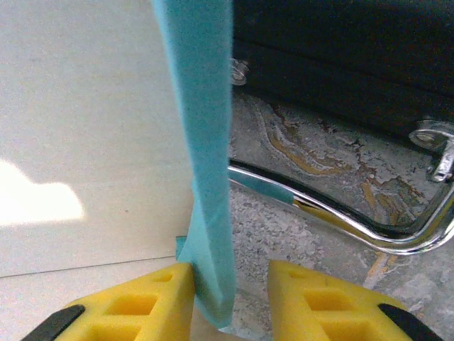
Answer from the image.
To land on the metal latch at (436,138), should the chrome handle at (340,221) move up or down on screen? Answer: Up
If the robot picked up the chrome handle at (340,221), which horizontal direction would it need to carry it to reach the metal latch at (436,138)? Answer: Right
